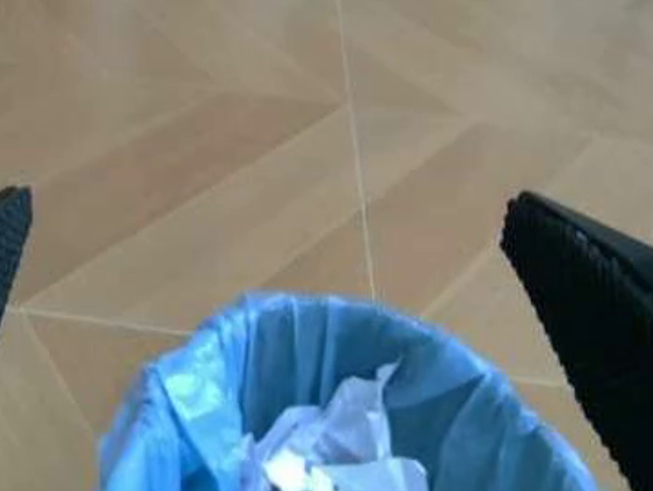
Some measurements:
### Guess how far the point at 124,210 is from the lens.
75.1 cm

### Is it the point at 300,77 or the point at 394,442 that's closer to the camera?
The point at 394,442

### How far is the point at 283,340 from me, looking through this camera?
35.3 cm

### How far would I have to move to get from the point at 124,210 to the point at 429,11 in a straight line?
74.1 cm

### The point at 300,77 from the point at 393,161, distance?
21.1 cm

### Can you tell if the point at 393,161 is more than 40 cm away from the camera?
Yep

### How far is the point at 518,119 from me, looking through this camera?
103.5 cm

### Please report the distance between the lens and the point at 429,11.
123.0 cm

